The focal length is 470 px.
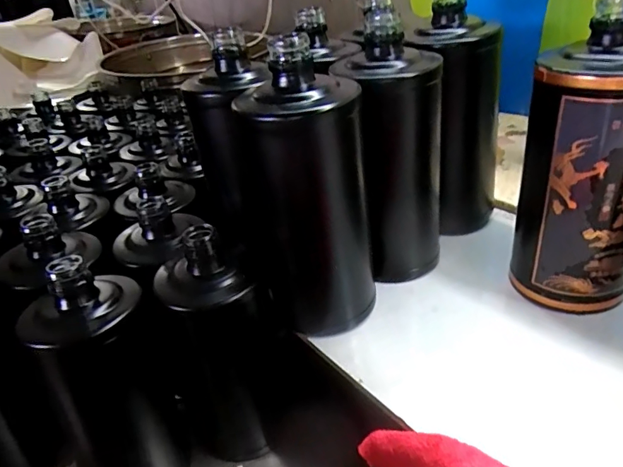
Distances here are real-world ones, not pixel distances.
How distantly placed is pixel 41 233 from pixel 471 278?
0.34 m

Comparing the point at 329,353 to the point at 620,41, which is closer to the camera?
the point at 620,41

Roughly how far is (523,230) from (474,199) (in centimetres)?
8.4

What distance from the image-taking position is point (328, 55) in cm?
37.2

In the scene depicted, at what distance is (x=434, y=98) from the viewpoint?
32.3cm

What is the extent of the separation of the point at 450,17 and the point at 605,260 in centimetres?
20.9

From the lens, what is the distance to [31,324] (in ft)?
0.97

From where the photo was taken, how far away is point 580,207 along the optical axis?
292mm

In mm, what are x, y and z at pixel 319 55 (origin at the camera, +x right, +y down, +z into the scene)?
(6, -142, 372)

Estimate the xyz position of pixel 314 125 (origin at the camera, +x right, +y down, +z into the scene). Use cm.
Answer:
(0.2, -6.1, 26.2)

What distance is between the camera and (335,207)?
0.31 meters

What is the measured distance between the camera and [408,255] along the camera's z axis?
14.66 inches

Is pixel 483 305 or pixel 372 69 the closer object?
pixel 372 69

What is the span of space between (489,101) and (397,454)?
0.28 m

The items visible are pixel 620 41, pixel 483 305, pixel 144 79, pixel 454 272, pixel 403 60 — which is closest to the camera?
pixel 620 41

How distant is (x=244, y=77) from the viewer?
33.3 cm

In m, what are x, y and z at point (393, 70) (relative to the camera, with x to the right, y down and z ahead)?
(0.054, -0.108, 0.309)

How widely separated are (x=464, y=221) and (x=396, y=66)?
0.18 meters

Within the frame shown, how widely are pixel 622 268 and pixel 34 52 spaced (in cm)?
111.3

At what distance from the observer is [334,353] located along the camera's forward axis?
330mm

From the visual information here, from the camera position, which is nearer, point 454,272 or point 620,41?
point 620,41

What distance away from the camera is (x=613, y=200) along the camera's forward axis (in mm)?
284

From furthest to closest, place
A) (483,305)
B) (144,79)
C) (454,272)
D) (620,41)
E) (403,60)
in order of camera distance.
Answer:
(144,79)
(454,272)
(483,305)
(403,60)
(620,41)
